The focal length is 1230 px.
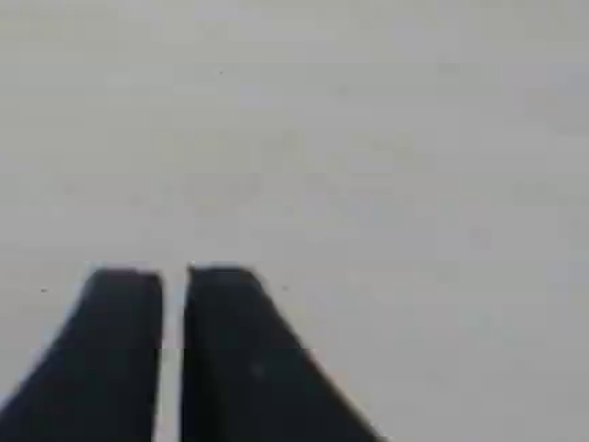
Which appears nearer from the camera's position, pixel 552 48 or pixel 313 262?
pixel 313 262

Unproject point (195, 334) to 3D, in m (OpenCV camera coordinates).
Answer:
(-0.008, 0.009, 0.103)

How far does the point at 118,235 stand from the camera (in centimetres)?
38.2

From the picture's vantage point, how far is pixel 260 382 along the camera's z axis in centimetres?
9.4

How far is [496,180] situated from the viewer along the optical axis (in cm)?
43.7

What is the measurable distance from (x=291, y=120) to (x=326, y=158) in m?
0.024

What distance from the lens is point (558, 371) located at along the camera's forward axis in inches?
14.64

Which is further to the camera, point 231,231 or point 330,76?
point 330,76

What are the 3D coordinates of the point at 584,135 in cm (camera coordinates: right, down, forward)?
(10.6, -3.2, 46.9)

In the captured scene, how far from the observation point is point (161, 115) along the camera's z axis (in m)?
0.433

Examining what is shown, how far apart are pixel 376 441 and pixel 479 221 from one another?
335 millimetres

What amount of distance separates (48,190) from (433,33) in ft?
0.627

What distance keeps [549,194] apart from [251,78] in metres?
0.114

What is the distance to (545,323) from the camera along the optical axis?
15.21 inches

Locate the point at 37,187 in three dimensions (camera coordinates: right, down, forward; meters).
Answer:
(-0.083, -0.010, 0.392)

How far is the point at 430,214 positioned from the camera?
416 mm

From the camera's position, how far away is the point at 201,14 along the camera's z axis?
0.490 meters

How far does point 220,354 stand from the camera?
9.8cm

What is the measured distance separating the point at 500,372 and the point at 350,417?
0.282 m

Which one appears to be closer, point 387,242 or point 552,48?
point 387,242

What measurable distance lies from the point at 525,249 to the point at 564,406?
0.215ft
